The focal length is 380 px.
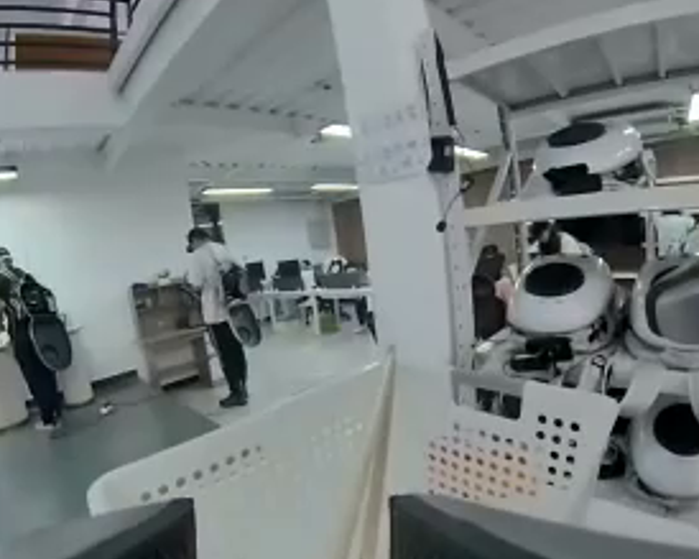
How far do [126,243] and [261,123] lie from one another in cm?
201.8

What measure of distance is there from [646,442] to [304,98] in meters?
3.813

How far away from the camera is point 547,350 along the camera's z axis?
948 millimetres

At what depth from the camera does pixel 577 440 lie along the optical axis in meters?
0.296

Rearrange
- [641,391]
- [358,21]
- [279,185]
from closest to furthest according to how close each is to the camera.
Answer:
[641,391] → [358,21] → [279,185]

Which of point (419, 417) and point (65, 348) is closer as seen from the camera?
point (419, 417)

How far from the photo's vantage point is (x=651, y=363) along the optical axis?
81.8 centimetres

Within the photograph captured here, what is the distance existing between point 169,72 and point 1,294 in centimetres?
212.0

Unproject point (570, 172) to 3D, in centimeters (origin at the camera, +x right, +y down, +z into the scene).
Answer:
(56.7, -28.0, 93.1)

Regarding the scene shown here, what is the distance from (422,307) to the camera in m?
1.172

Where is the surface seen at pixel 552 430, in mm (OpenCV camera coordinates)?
(185, 131, 315)

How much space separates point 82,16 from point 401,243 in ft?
12.924

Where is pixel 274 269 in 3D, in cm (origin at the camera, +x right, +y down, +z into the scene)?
(-119.5, -17.4, 604.0)

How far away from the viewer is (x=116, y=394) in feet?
11.342

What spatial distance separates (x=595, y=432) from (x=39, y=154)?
4.680 m

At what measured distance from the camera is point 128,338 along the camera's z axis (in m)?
3.875

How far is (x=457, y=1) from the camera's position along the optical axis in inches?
91.15

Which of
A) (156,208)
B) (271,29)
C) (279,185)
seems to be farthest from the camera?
(279,185)

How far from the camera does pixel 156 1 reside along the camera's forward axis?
183.3 cm

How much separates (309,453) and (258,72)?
10.793 feet

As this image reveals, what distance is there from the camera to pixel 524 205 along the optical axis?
3.224ft

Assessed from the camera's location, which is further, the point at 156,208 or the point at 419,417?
the point at 156,208
